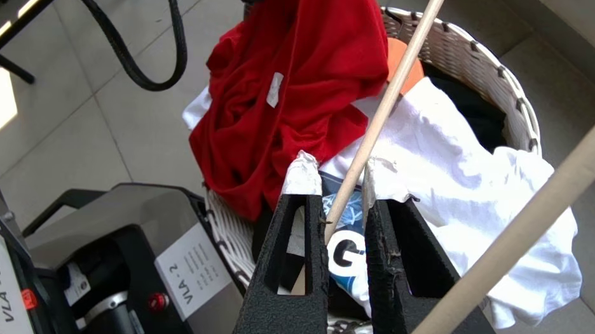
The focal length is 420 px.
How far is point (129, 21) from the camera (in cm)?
110.5
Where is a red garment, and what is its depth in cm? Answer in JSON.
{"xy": [309, 36], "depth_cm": 36.3}
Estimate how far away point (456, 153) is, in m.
0.379
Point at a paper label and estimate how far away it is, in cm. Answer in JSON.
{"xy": [196, 277], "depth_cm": 56.5}
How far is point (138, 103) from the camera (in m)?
1.030
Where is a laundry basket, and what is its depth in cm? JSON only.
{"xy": [453, 52], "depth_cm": 43.6}
